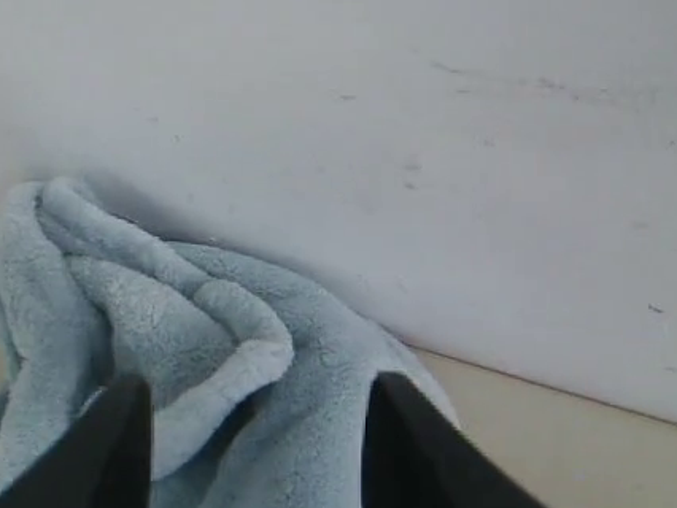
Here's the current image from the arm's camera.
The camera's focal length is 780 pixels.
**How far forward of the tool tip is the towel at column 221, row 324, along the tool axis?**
approximately 6.3 in

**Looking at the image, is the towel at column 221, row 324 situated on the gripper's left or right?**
left

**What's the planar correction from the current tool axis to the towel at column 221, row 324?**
0.5 in to the left / 2.7 in down

